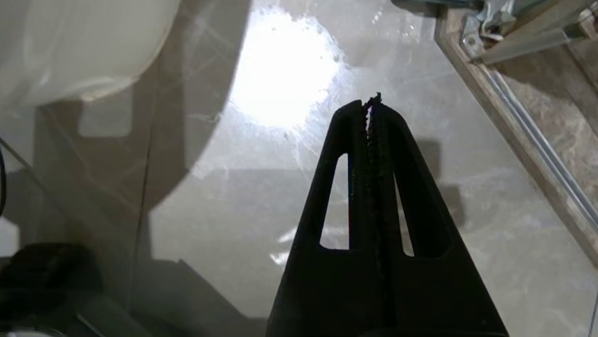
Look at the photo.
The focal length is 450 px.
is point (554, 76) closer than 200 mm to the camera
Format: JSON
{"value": false}
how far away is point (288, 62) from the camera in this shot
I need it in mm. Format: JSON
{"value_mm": 557}
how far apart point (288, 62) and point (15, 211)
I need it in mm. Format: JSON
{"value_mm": 409}
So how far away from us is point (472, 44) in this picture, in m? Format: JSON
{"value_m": 0.482}
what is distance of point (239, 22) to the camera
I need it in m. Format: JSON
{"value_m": 0.562}
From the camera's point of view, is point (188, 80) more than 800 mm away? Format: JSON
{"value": false}
